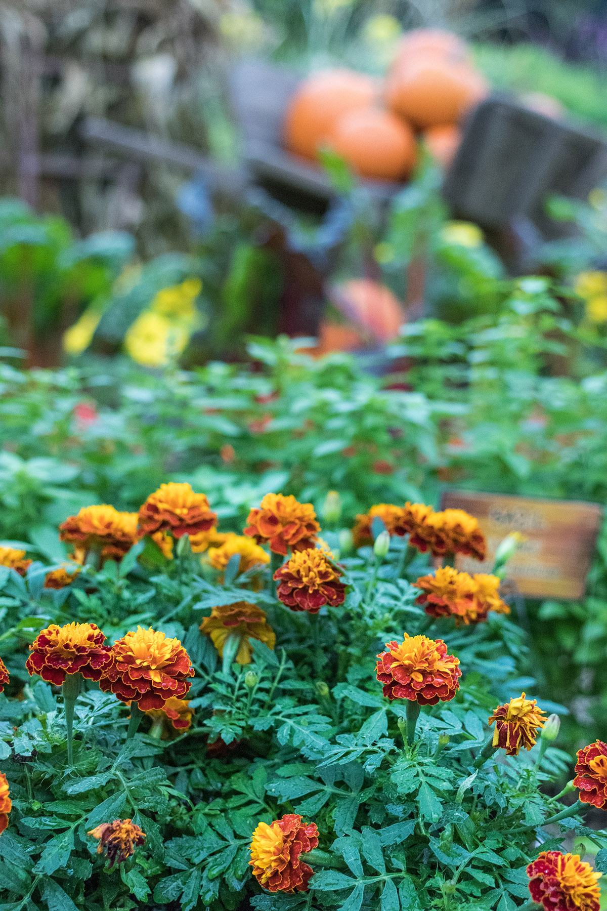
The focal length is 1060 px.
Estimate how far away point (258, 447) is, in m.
0.99
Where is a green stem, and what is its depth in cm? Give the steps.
Position in the image: (69, 708)
Edges: (68, 764), (72, 674)
Size in pixels = √((72 - 68)² + (764 - 674)²) = 90 px
Real size ≈ 4.8 cm
Depth = focal length × real size / size in pixels = 1060 × 4.8 / 90 = 56.5 cm
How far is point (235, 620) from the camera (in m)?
0.64
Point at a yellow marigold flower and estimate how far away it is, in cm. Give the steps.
Position in the image: (101, 531)
Edges: (59, 528), (136, 534)
Size in pixels = √((136 - 59)² + (534 - 528)²) = 77 px
Real size ≈ 5.1 cm
Depth = focal length × real size / size in pixels = 1060 × 5.1 / 77 = 70.2 cm
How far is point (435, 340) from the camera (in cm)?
97.9
